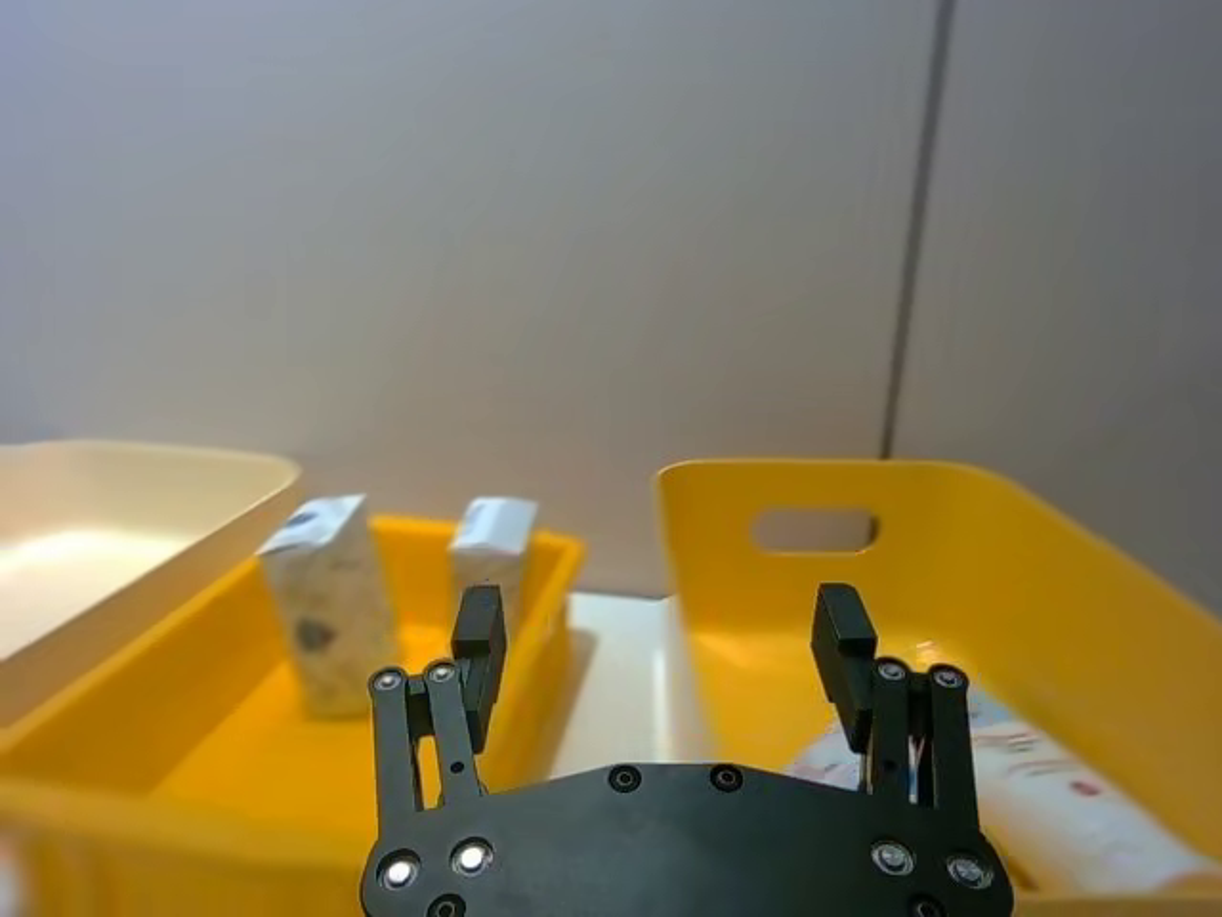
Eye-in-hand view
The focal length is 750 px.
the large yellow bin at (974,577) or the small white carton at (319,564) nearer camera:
the small white carton
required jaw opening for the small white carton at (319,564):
6 centimeters
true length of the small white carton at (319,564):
11 centimeters
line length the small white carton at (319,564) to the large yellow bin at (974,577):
36 centimeters
